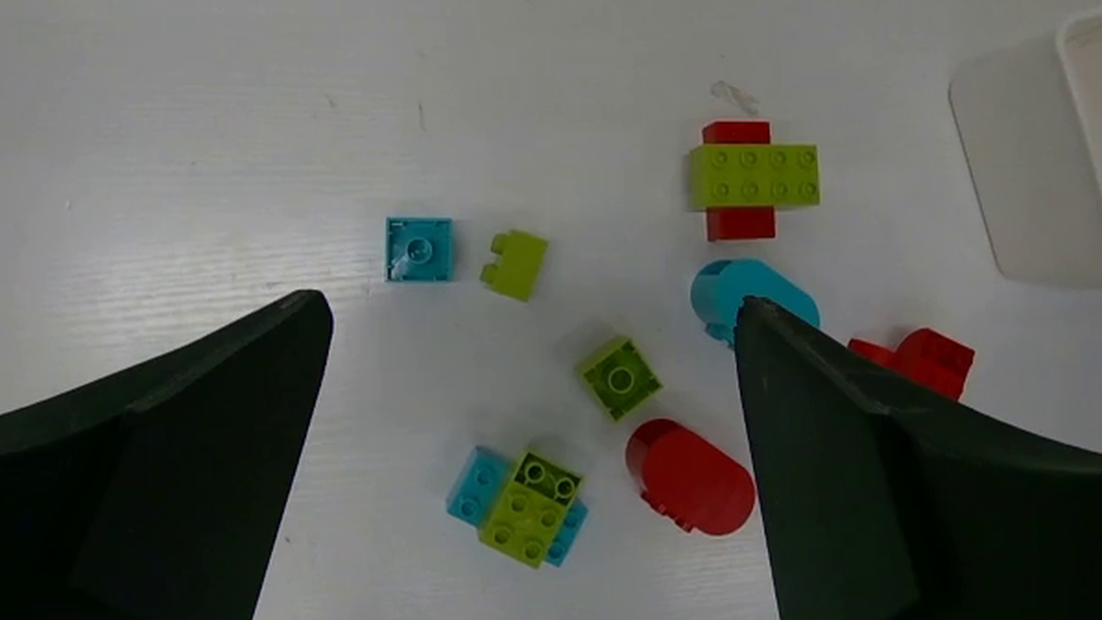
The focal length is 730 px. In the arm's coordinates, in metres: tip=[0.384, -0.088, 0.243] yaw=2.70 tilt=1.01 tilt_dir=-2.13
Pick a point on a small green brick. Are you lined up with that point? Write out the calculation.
Small green brick: at (613, 371)
Going straight down, the gripper lands at: (455, 313)
Gap right in the picture ≈ 0.079 m
Gap up in the picture ≈ -0.028 m
Picture right, in the arm's axes = (cos(yaw), sin(yaw)) = (cos(2.70), sin(2.70)) = (-0.904, 0.427)
Picture up, in the arm's axes = (-sin(yaw), cos(yaw)) = (-0.427, -0.904)
Move = gap right * picture right + gap up * picture up = 0.079 * (-0.904, 0.427) + (-0.028) * (-0.427, -0.904) = (-0.059, 0.059) m
New position = tip + move = (0.384, -0.088) + (-0.059, 0.059) = (0.325, -0.029) m
Distance to move = sqrt((-0.059)^2 + 0.059^2) = 0.083 m
Lined up (within 0.02 m)? 0.083 >= 0.02, so no
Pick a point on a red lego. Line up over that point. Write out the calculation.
Red lego: at (691, 482)
Going straight down, the gripper lands at: (455, 313)
Gap right in the picture ≈ 0.116 m
Gap up in the picture ≈ -0.082 m
Picture right, in the arm's axes = (cos(yaw), sin(yaw)) = (cos(2.70), sin(2.70)) = (-0.904, 0.427)
Picture up, in the arm's axes = (-sin(yaw), cos(yaw)) = (-0.427, -0.904)
Move = gap right * picture right + gap up * picture up = 0.116 * (-0.904, 0.427) + (-0.082) * (-0.427, -0.904) = (-0.070, 0.124) m
New position = tip + move = (0.384, -0.088) + (-0.070, 0.124) = (0.314, 0.036) m
Distance to move = sqrt((-0.070)^2 + 0.124^2) = 0.142 m
Already lined up (within 0.02 m)? 0.142 >= 0.02, so no
